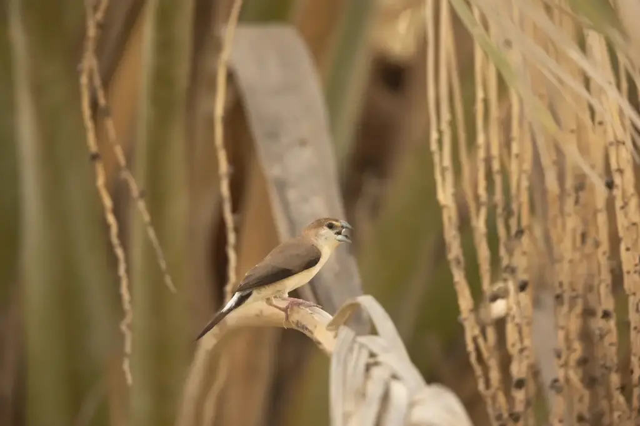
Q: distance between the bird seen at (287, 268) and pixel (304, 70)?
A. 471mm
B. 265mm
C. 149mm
C
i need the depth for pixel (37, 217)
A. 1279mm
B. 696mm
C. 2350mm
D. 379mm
B
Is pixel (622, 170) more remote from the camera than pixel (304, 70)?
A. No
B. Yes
A
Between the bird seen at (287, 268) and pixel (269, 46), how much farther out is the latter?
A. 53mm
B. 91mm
B
